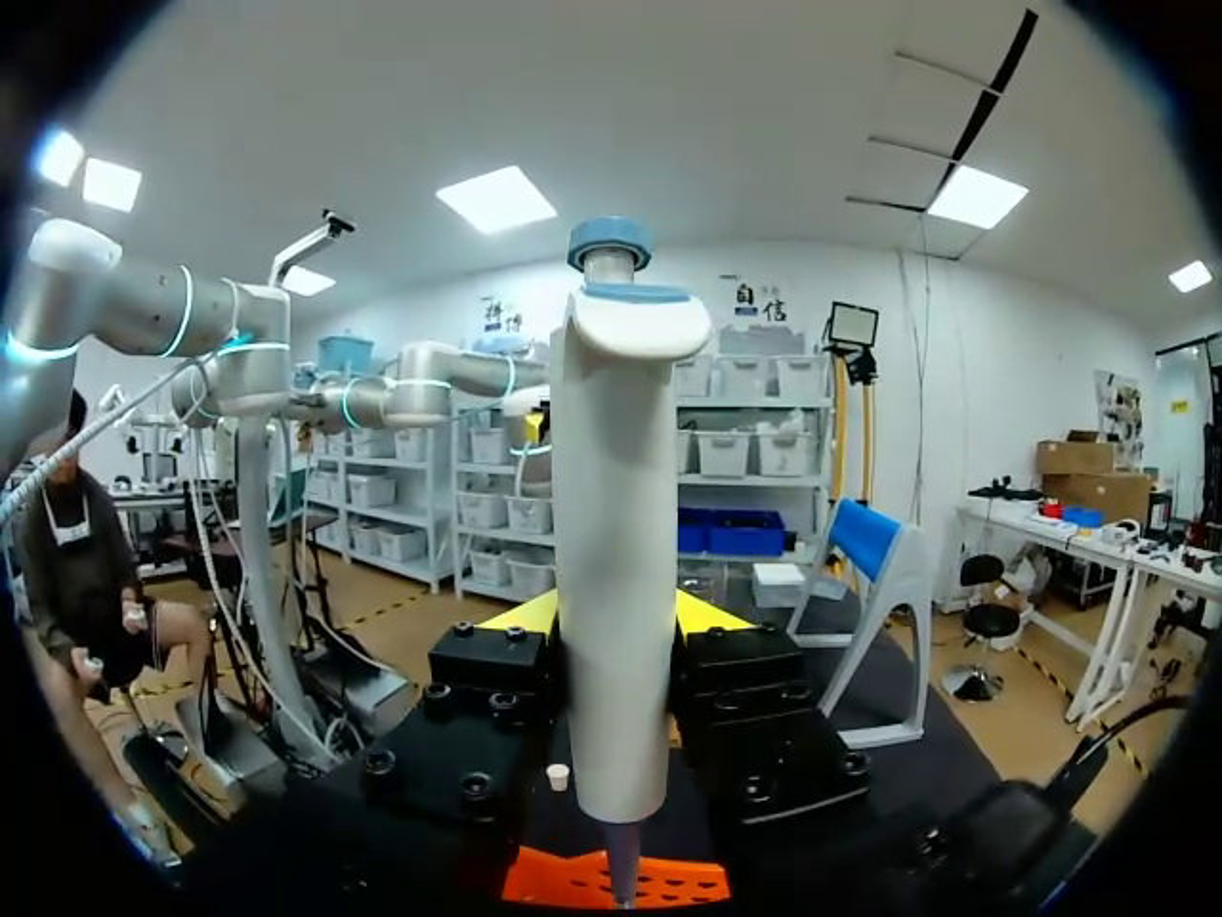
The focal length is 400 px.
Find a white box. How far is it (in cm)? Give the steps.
Position in the image: (722, 449)
Edge pixels: (699, 454), (747, 454)
Size in pixels = 747 − 699 = 48 px
True size ≈ 25.1 cm
Distance = focal length × true size ÷ size in pixels = 400 × 25.1 ÷ 48 = 209.2 cm
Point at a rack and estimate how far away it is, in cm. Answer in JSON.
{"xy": [417, 478], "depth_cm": 328.5}
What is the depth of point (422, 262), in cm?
292.8
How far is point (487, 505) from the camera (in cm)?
247.9
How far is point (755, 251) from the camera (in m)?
2.576
